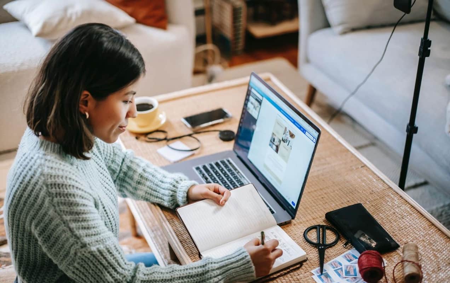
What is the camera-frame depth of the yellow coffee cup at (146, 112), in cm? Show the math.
Opposite edges: (145, 96), (145, 127)
Physical size across the view ~ 9.4 cm
Size in the image = 127 - 96 = 31 px
Focal length ~ 430 px
Distance = focal length * physical size / size in the image = 430 * 9.4 / 31 = 130.4 cm
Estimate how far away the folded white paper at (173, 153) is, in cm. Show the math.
Opposite edges: (157, 150), (194, 152)
Physical size across the view ~ 10.8 cm
Size in the image = sqrt((194 - 157)**2 + (152 - 150)**2) = 37 px
Distance = focal length * physical size / size in the image = 430 * 10.8 / 37 = 125.5 cm
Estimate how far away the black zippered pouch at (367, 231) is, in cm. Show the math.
Opposite edges: (325, 214), (399, 246)
Physical size across the view ~ 17.5 cm
Size in the image = sqrt((399 - 325)**2 + (246 - 214)**2) = 81 px
Distance = focal length * physical size / size in the image = 430 * 17.5 / 81 = 92.9 cm
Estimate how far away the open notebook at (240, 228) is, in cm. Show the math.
Opposite edges: (231, 189), (277, 271)
Physical size across the view ~ 20.5 cm
Size in the image = sqrt((277 - 231)**2 + (271 - 189)**2) = 94 px
Distance = focal length * physical size / size in the image = 430 * 20.5 / 94 = 93.8 cm
